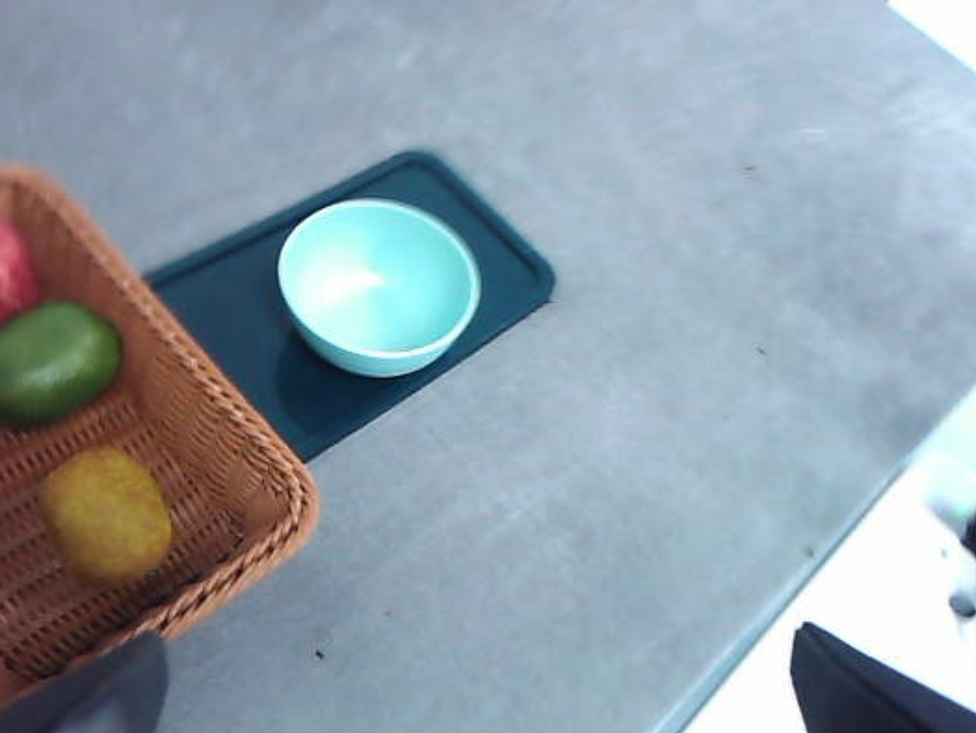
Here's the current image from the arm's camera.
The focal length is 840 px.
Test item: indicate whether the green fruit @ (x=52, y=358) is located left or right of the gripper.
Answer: left
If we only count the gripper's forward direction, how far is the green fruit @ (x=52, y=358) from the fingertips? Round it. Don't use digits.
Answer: thirty-two centimetres
